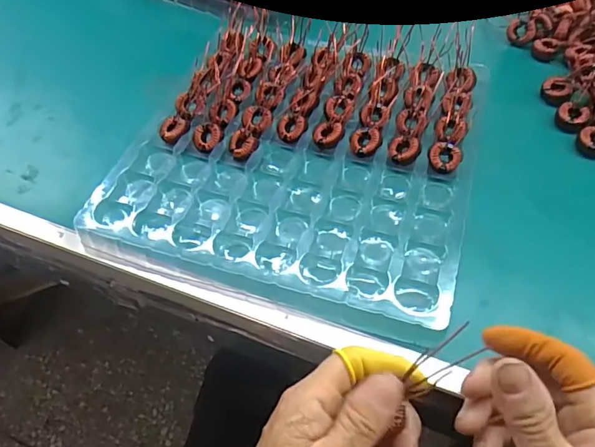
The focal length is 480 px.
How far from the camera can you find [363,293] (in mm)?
343

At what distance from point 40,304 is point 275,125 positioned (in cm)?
91.8

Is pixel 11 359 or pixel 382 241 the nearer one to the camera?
pixel 382 241

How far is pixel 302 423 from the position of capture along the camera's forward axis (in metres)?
0.233

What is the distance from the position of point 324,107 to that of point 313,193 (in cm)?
9.3

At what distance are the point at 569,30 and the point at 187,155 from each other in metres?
0.404

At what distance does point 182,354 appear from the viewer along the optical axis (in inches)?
42.17

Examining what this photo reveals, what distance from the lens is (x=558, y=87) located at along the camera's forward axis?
445 mm

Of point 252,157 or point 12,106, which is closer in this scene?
point 252,157

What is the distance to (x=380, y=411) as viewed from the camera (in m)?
0.238

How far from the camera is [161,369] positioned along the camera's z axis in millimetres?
1058

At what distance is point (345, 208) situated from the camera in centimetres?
38.7

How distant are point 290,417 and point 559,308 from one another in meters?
0.211

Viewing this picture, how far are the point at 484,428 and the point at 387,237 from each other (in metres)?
0.150

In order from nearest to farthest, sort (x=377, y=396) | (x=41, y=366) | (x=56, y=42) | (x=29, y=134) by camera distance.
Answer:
(x=377, y=396) < (x=29, y=134) < (x=56, y=42) < (x=41, y=366)

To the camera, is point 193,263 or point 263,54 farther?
point 263,54

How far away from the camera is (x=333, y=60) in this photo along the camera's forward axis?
465 millimetres

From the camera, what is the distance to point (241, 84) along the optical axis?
466 mm

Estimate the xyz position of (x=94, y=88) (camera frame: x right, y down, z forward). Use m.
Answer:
(-0.225, -0.149, 0.527)

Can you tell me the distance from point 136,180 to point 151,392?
760 millimetres

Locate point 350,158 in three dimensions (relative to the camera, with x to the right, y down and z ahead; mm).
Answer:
(46, -57, 413)

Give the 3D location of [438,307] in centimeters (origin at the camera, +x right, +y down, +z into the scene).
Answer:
(9.4, 5.6, 31.7)

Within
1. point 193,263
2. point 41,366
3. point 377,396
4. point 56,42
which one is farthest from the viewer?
point 41,366
